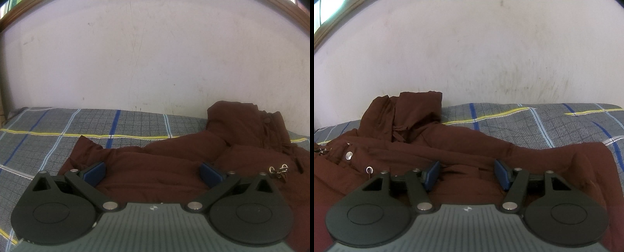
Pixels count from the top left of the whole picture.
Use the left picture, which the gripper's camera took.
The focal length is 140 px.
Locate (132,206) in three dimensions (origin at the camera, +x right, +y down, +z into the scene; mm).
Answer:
(-10, 35, 62)

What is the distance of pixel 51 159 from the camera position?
19.1 centimetres

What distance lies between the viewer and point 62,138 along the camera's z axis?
24.0 centimetres

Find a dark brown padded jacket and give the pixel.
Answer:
(174,170)

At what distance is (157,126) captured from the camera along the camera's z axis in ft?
0.960

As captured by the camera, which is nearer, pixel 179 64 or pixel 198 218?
pixel 198 218

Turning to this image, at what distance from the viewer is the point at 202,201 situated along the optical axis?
65 millimetres

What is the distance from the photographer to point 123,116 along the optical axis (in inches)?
12.29

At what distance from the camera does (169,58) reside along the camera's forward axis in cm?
26.2

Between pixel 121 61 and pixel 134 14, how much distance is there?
103 mm

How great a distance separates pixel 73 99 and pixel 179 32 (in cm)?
28.2

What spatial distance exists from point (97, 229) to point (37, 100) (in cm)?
42.1

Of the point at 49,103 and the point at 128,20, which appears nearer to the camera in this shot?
the point at 128,20

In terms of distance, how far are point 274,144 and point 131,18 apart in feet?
1.173

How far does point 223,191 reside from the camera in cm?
7.2

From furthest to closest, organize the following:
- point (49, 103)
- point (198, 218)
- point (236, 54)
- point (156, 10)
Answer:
point (49, 103), point (236, 54), point (156, 10), point (198, 218)

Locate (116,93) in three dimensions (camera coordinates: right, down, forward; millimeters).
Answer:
(-82, -87, 303)

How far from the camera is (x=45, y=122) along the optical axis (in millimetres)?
277
